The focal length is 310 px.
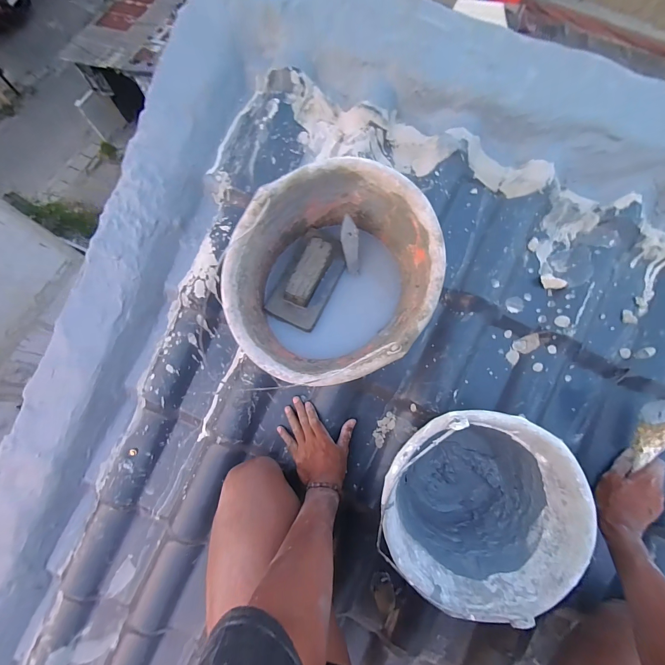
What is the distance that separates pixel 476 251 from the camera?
1.866 feet

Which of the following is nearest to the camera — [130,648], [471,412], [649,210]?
[471,412]

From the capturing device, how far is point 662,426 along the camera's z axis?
1.538 feet

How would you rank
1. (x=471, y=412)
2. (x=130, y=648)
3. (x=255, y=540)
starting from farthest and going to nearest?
(x=130, y=648) → (x=255, y=540) → (x=471, y=412)

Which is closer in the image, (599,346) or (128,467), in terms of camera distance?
(599,346)

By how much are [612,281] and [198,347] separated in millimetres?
775

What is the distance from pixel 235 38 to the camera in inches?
21.83

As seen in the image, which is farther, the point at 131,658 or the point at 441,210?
the point at 131,658

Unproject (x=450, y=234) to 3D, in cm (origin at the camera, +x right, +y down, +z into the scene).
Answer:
(21.9, -18.1, 57.5)

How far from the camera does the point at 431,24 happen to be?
508 millimetres

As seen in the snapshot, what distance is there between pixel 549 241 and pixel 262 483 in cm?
66.5

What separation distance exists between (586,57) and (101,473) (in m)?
1.150

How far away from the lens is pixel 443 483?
0.569m

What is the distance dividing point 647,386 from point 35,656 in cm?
129.5

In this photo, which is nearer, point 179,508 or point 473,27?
point 473,27

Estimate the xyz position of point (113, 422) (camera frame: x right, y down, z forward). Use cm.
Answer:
(-44.3, 18.3, 62.8)

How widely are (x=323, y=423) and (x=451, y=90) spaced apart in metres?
0.621

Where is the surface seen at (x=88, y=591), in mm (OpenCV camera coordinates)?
(-503, 533, 639)

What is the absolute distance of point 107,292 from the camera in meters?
0.568

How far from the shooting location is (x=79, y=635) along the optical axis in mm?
656

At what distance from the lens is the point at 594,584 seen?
1.829ft

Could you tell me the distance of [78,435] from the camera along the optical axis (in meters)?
0.595

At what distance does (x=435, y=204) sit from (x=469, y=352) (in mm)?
276
